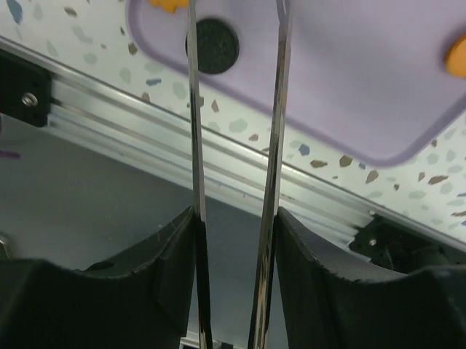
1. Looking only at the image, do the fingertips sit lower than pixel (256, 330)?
No.
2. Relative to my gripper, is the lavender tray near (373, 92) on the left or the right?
Right, no doubt.
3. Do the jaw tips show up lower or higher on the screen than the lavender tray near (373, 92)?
In the photo, the jaw tips appear lower than the lavender tray near (373, 92).
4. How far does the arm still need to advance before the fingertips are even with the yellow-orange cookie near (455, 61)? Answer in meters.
0.139 meters or so.
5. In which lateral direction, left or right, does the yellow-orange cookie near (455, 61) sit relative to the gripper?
Going by the photo, right.
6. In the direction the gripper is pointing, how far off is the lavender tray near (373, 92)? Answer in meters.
About 0.153 meters.
